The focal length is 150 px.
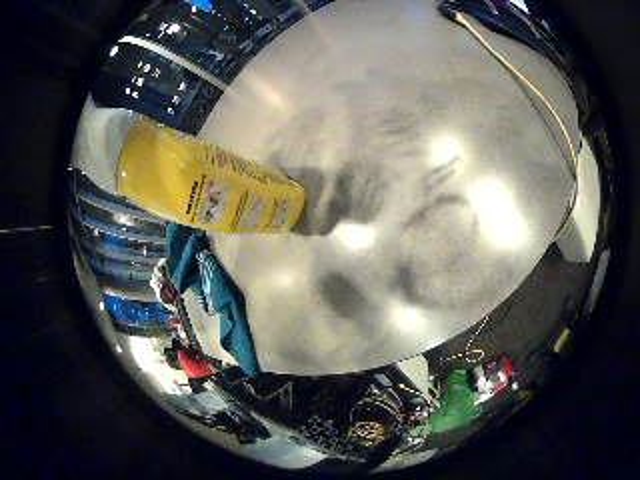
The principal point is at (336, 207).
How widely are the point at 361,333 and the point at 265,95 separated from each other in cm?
40.4

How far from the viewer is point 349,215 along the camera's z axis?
0.123 m

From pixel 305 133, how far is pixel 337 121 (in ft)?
0.138

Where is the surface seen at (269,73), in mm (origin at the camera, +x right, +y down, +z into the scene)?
(-187, -334, 295)

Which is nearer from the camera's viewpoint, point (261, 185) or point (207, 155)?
point (207, 155)

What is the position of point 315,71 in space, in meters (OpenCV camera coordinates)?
(-0.041, -0.211, 0.197)

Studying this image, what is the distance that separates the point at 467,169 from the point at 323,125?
144 mm

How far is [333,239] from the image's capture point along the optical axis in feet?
0.408

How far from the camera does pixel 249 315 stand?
15.5 centimetres

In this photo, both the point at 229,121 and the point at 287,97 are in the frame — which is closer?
the point at 287,97

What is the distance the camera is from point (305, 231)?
0.453 feet

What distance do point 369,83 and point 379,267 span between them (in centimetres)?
18.6

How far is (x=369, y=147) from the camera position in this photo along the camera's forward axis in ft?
0.417

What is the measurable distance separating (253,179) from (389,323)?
14.0 centimetres

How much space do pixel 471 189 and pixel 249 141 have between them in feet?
1.002

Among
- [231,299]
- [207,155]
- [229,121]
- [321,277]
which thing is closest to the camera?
[207,155]

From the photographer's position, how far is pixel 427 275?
88 millimetres

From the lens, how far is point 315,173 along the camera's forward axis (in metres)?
0.147

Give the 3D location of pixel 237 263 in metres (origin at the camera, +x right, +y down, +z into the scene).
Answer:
(-0.149, 0.090, 0.181)

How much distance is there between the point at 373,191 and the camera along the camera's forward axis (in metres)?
0.118

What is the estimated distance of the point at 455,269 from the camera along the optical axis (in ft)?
0.265

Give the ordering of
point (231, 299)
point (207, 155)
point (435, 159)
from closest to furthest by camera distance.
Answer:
point (207, 155), point (435, 159), point (231, 299)

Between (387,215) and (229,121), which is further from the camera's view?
(229,121)
